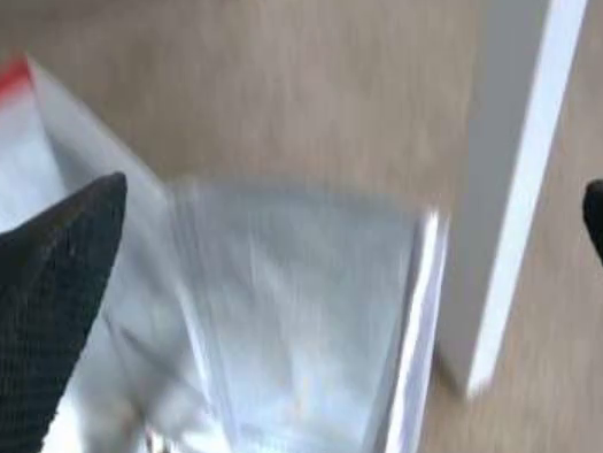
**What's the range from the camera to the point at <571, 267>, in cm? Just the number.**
55.6

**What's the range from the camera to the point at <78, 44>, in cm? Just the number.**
76.3

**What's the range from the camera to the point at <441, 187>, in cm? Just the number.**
61.8

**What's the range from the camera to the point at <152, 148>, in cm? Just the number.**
65.4

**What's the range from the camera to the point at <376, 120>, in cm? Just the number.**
67.3

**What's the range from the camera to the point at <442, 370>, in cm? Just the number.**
50.7

